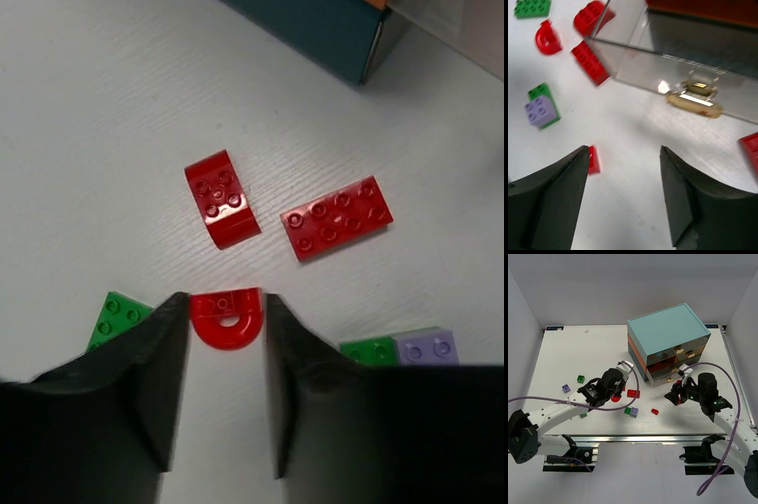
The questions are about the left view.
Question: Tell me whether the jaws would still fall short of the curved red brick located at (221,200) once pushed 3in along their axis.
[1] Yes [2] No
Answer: [1] Yes

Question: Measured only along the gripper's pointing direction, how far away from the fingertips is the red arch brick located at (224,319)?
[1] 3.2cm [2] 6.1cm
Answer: [2] 6.1cm

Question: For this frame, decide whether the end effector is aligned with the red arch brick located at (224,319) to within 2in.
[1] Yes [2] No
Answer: [2] No

